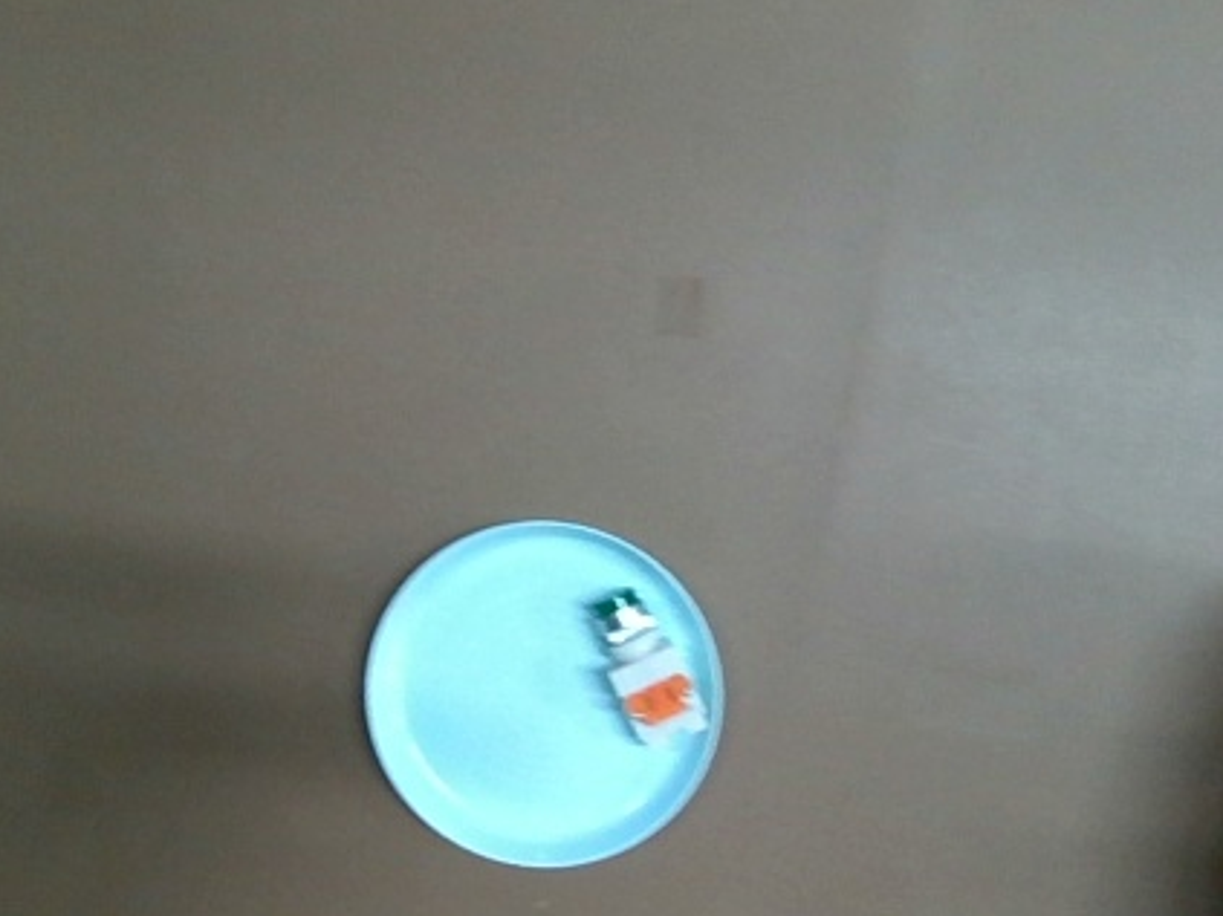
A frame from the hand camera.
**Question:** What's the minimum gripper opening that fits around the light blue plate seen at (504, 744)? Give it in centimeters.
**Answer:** I'd say 18.7 cm.

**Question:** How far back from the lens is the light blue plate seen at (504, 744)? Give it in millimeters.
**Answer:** Estimated at 601 mm.

